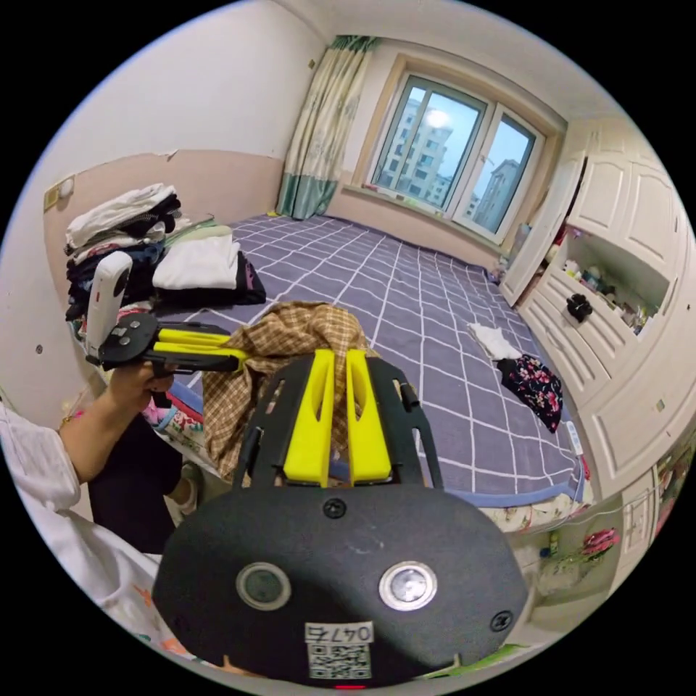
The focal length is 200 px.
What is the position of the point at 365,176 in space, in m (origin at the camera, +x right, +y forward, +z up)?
(0.164, 1.689, 1.861)

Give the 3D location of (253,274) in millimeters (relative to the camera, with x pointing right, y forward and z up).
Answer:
(-412, 771, 328)

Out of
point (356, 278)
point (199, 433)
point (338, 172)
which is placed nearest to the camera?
point (199, 433)

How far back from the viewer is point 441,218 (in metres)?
1.69

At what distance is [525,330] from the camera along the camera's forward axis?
1.23 m

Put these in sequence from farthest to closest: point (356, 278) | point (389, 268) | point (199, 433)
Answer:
point (389, 268) > point (356, 278) > point (199, 433)

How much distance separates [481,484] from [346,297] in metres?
0.86

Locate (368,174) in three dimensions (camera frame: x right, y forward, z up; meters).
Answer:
(0.196, 1.687, 1.898)

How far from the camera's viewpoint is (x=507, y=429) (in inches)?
23.32

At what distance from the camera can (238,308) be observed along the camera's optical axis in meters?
0.64

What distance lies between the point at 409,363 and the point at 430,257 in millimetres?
1604

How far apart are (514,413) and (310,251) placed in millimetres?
1390

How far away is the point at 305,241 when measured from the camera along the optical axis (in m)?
1.29

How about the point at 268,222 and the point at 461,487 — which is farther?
the point at 268,222

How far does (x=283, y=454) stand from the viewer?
2.52 inches

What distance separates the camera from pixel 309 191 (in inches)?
62.82

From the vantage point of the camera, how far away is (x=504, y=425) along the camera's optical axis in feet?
1.98

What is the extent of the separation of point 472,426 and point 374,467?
675 millimetres

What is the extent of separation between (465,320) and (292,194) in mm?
1936

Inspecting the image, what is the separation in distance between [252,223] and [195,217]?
2.308ft

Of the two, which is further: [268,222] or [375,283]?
[268,222]

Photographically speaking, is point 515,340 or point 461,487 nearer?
point 461,487

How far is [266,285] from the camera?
2.572ft
